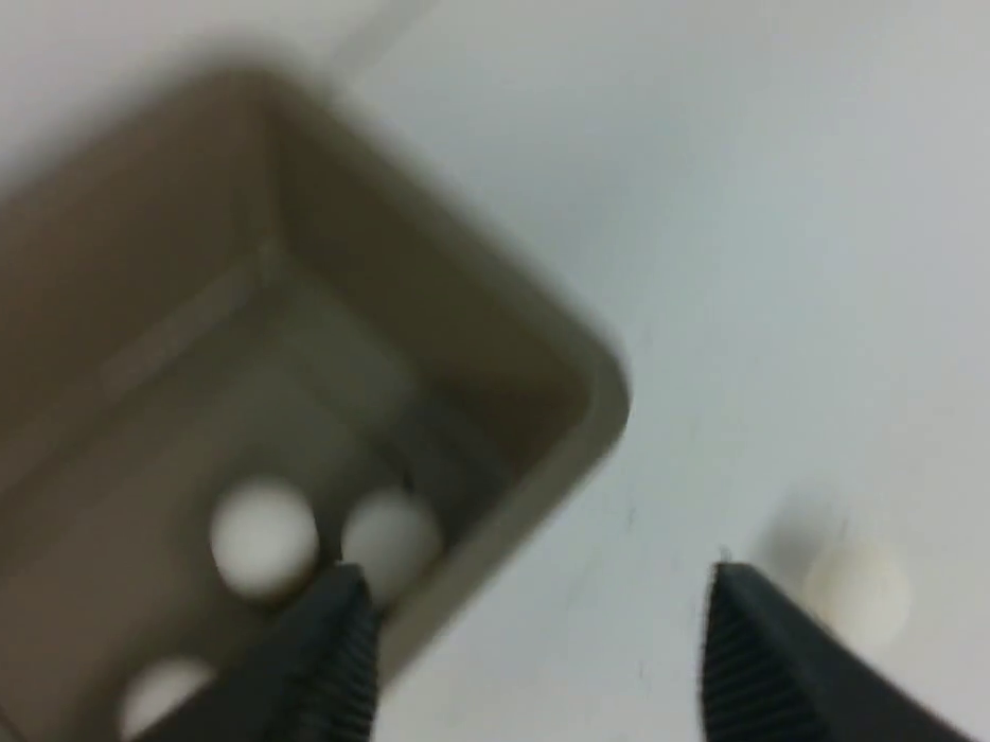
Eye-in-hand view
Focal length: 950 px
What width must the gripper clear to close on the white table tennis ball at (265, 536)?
Approximately 40mm.
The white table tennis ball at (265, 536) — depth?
The depth is 373mm.
